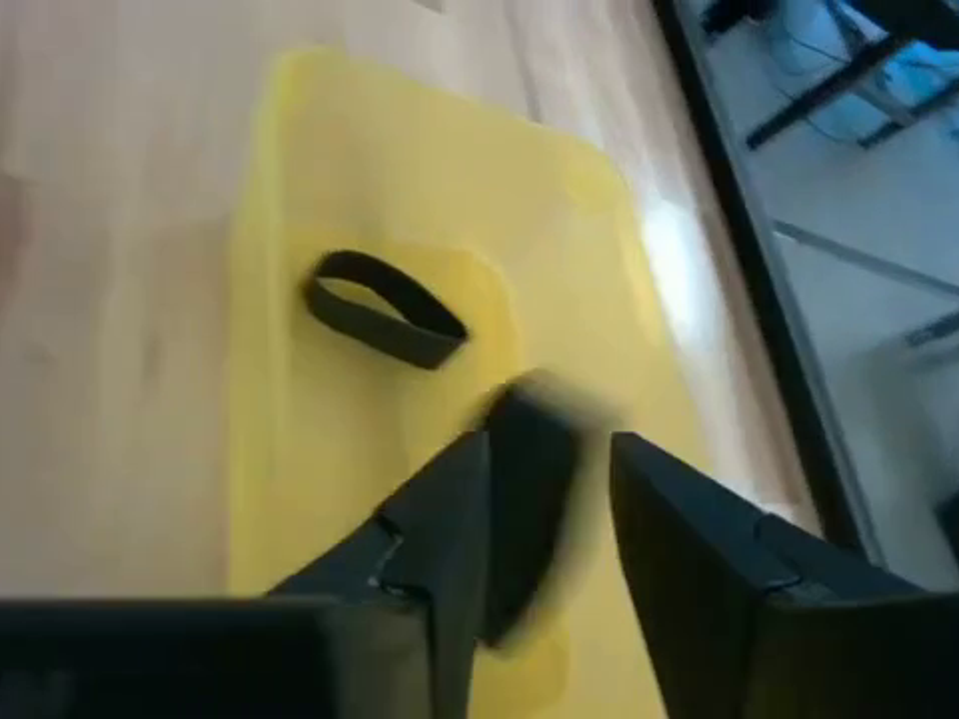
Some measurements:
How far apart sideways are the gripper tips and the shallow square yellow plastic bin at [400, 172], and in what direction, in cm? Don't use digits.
left four centimetres

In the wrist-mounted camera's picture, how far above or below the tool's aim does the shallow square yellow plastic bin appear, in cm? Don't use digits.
up four centimetres

